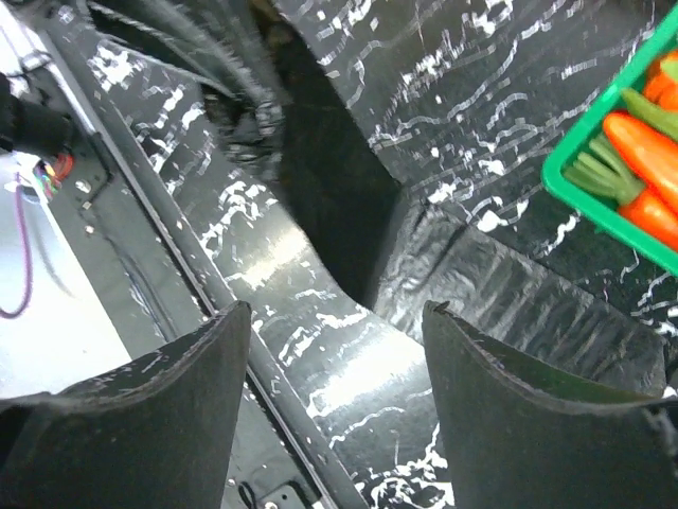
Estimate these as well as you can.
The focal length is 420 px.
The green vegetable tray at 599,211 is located 229 mm from the end effector's fingertips.
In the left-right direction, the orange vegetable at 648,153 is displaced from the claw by 203 mm right.
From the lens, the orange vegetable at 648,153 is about 269 mm away.
